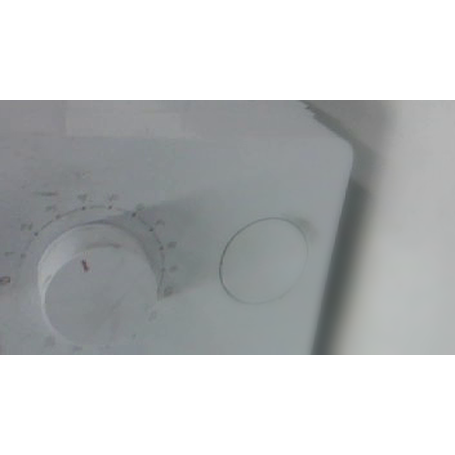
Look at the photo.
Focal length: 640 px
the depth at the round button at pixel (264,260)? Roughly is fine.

Roughly 234 mm from the viewpoint.

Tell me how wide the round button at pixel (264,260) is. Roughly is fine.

35 mm wide.

